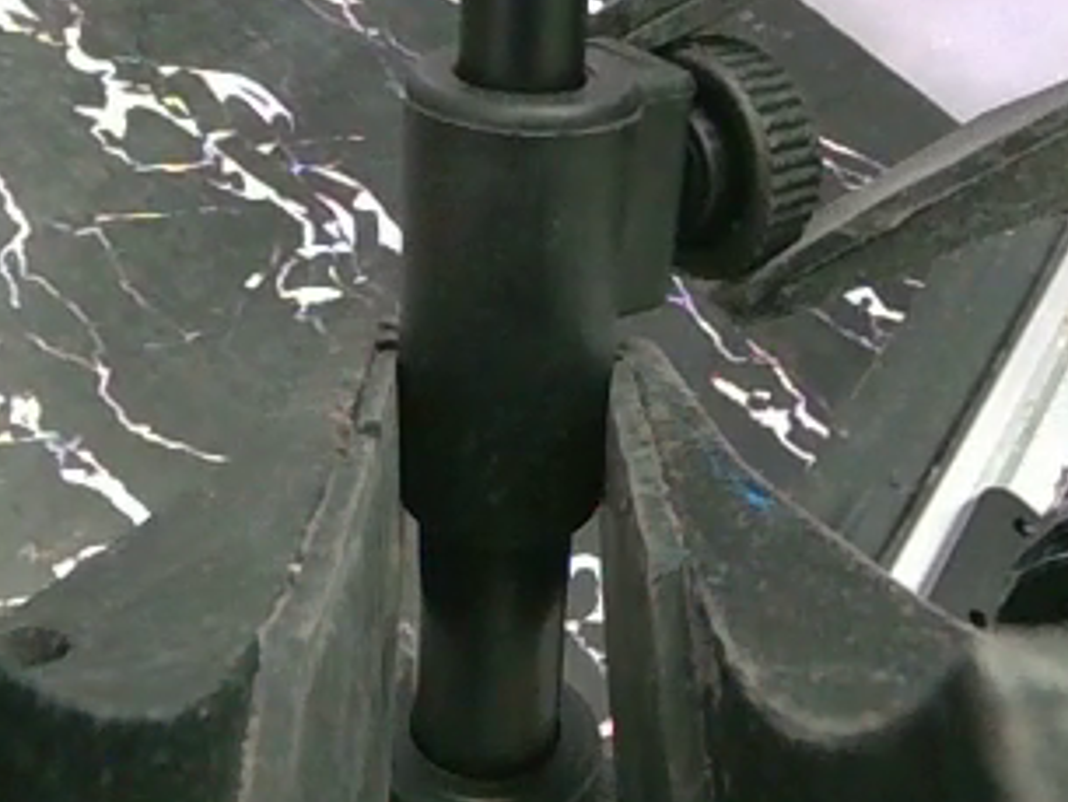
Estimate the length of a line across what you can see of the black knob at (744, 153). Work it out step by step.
True size ≈ 2.0 cm
Edge pixels: (737, 41), (753, 268)
Size in pixels = √((753 − 737)² + (268 − 41)²) = 228 px
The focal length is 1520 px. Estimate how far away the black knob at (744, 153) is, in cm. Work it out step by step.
Distance = focal length × true size ÷ size in pixels = 1520 × 2.0 ÷ 228 = 13.3 cm
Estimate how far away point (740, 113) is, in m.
0.131
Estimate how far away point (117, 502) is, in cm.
35.0
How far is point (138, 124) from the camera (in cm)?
41.9
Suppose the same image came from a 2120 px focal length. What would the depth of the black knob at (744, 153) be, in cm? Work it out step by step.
Distance = focal length × true size ÷ size in pixels = 2120 × 2.0 ÷ 228 = 18.6 cm
